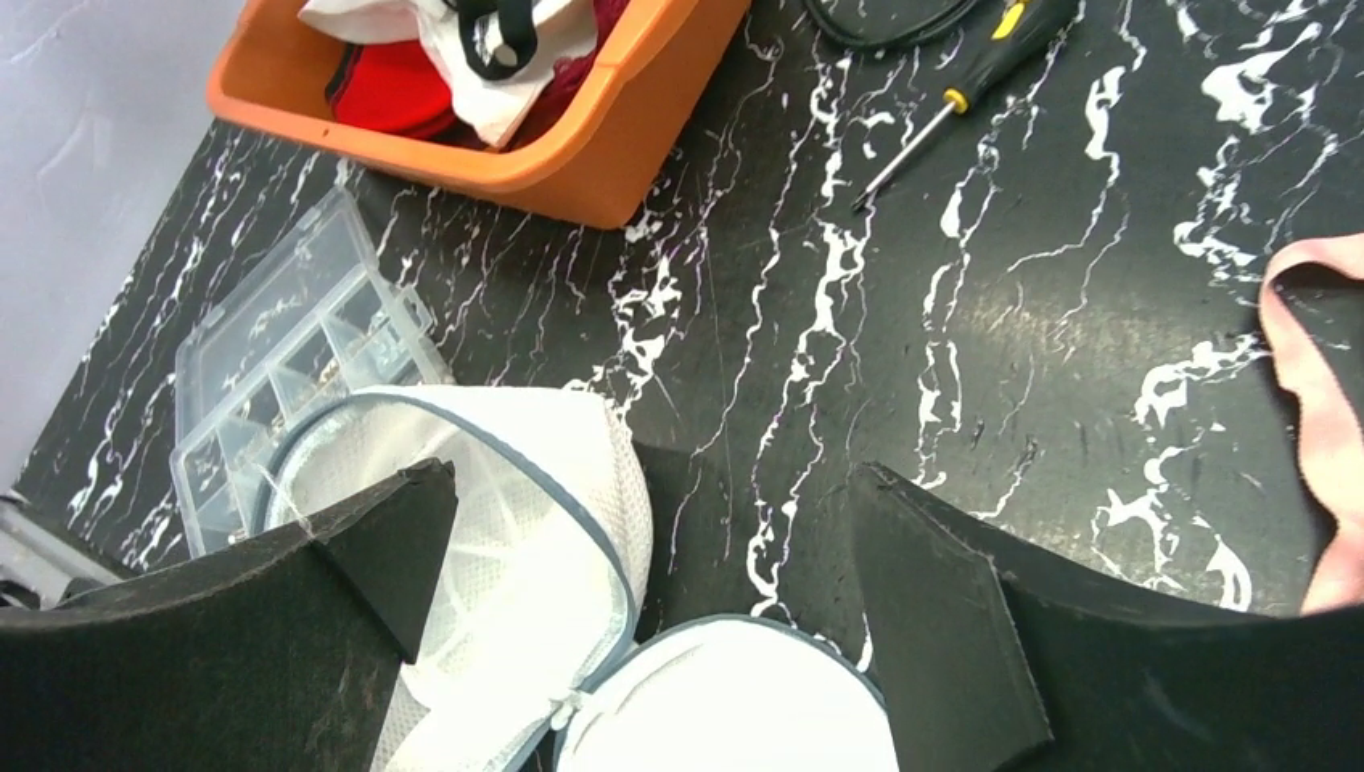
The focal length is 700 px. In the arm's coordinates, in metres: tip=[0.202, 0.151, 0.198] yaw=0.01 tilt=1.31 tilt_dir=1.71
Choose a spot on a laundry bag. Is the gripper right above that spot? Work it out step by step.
Laundry bag: at (731, 695)
Where the gripper would land: (846, 585)
Error right in the picture ≈ -0.050 m
Error up in the picture ≈ -0.044 m
Picture right, in the arm's axes = (cos(yaw), sin(yaw)) = (cos(0.01), sin(0.01)) = (1.000, 0.010)
Picture up, in the arm's axes = (-sin(yaw), cos(yaw)) = (-0.010, 1.000)
Move = error right · picture right + error up · picture up = -0.050 · (1.000, 0.010) + (-0.044) · (-0.010, 1.000) = (-0.050, -0.044) m
Target = tip + move = (0.202, 0.151) + (-0.050, -0.044) = (0.152, 0.107) m
Length of the move = √((-0.050)² + (-0.044)²) = 0.067 m
Lined up (within 0.02 m)? 0.067 ≥ 0.02, so no
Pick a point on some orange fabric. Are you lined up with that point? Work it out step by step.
Orange fabric: at (1327, 422)
Where the gripper would land: (846, 585)
Error right in the picture ≈ 0.182 m
Error up in the picture ≈ 0.045 m
Picture right, in the arm's axes = (cos(yaw), sin(yaw)) = (cos(0.01), sin(0.01)) = (1.000, 0.010)
Picture up, in the arm's axes = (-sin(yaw), cos(yaw)) = (-0.010, 1.000)
Move = error right · picture right + error up · picture up = 0.182 · (1.000, 0.010) + 0.045 · (-0.010, 1.000) = (0.182, 0.047) m
Target = tip + move = (0.202, 0.151) + (0.182, 0.047) = (0.384, 0.198) m
Length of the move = √(0.182² + 0.047²) = 0.188 m
Lined up (within 0.02 m)? 0.188 ≥ 0.02, so no
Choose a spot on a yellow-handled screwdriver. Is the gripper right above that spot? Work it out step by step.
Yellow-handled screwdriver: at (1020, 31)
Where the gripper would land: (846, 585)
Error right in the picture ≈ 0.120 m
Error up in the picture ≈ 0.258 m
Picture right, in the arm's axes = (cos(yaw), sin(yaw)) = (cos(0.01), sin(0.01)) = (1.000, 0.010)
Picture up, in the arm's axes = (-sin(yaw), cos(yaw)) = (-0.010, 1.000)
Move = error right · picture right + error up · picture up = 0.120 · (1.000, 0.010) + 0.258 · (-0.010, 1.000) = (0.117, 0.259) m
Target = tip + move = (0.202, 0.151) + (0.117, 0.259) = (0.319, 0.410) m
Length of the move = √(0.117² + 0.259²) = 0.284 m
Lined up (within 0.02 m)? 0.284 ≥ 0.02, so no
